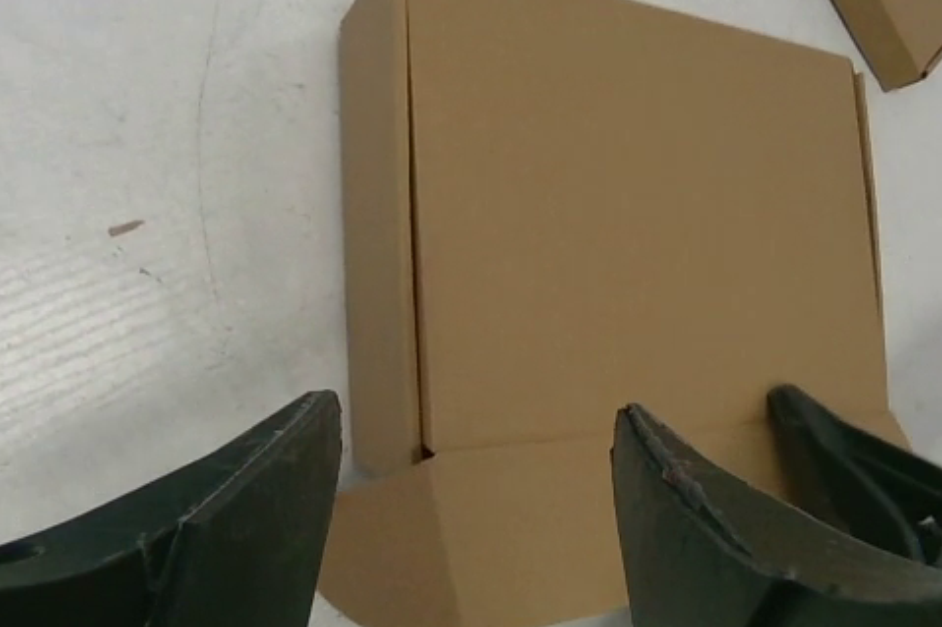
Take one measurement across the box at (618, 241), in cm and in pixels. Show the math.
True size ~ 24.1 cm
Edges: (605, 610), (627, 1)
Apparent size = sqrt((627 - 605)**2 + (610 - 1)**2) = 609 px
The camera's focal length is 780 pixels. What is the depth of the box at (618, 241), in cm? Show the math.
Distance from the camera = focal length * true size / apparent size = 780 * 24.1 / 609 = 30.9 cm
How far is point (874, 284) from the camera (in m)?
0.387
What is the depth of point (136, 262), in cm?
27.9
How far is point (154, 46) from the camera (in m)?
0.288
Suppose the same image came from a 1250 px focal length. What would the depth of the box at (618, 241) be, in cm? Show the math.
Distance from the camera = focal length * true size / apparent size = 1250 * 24.1 / 609 = 49.5 cm
